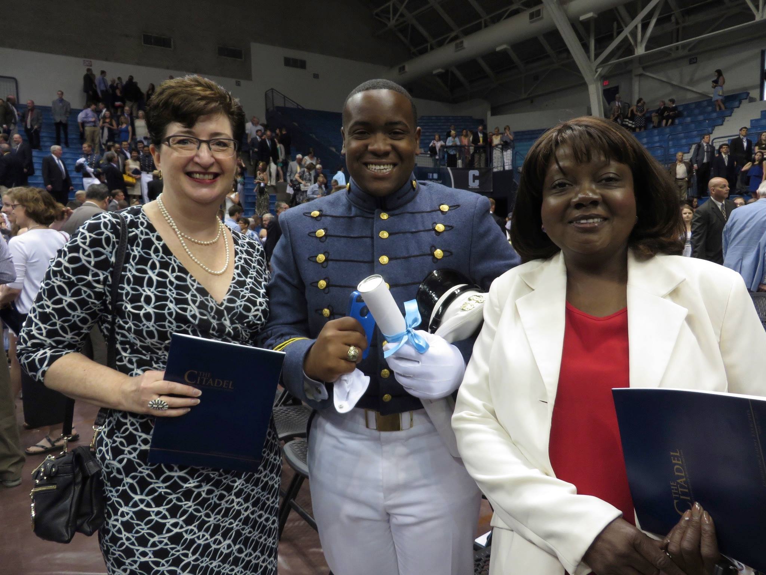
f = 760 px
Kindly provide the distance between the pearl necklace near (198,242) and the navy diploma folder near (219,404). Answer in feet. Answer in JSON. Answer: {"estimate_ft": 1.1}
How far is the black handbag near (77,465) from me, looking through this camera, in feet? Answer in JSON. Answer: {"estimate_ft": 4.5}
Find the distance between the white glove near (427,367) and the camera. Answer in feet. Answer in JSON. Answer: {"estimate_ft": 4.3}
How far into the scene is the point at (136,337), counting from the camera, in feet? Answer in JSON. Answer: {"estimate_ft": 4.5}
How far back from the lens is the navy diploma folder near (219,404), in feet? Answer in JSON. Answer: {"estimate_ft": 4.4}
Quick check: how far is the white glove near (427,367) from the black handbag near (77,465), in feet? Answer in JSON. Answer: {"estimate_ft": 2.1}
